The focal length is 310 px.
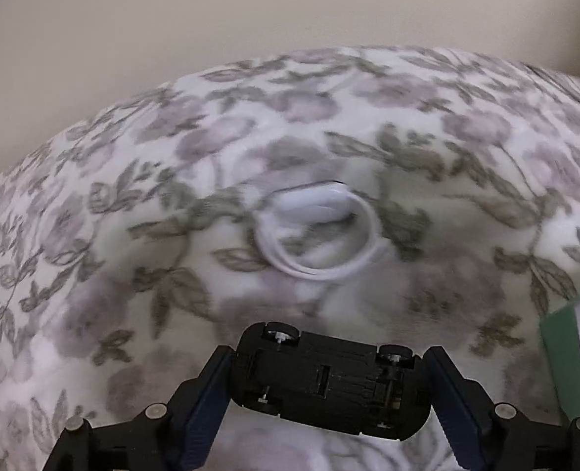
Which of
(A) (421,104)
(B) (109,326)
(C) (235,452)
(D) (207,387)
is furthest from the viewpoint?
(A) (421,104)

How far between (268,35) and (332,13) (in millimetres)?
75

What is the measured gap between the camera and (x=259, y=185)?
18.1 cm

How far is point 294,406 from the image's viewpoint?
9.3 cm

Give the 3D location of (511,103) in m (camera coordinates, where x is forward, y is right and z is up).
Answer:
(0.216, 0.205, 0.137)

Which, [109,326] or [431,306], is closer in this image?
[431,306]

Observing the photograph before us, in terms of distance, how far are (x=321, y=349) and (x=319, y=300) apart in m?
0.045

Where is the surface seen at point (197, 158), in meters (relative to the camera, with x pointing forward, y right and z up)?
(0.220, -0.071, 0.059)

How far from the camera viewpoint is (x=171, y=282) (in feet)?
0.543

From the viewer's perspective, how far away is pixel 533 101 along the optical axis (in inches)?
8.58

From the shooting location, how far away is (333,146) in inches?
7.99

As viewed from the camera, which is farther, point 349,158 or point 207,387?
point 349,158

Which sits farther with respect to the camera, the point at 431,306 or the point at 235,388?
the point at 431,306

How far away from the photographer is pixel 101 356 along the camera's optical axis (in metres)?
0.149

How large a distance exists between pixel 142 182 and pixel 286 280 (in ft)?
0.487

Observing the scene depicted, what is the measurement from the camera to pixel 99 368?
5.69 inches

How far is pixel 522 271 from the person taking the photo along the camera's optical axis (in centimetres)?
13.4

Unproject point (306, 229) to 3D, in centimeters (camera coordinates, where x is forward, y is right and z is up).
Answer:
(16.8, 0.9, 0.4)

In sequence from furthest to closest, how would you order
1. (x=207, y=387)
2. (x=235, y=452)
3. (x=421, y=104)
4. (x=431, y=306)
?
(x=421, y=104) > (x=431, y=306) > (x=235, y=452) > (x=207, y=387)

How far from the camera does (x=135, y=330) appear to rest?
154 mm

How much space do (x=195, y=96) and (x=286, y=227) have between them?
0.199m

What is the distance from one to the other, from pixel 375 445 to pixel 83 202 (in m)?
0.283

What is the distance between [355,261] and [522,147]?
7.17 inches
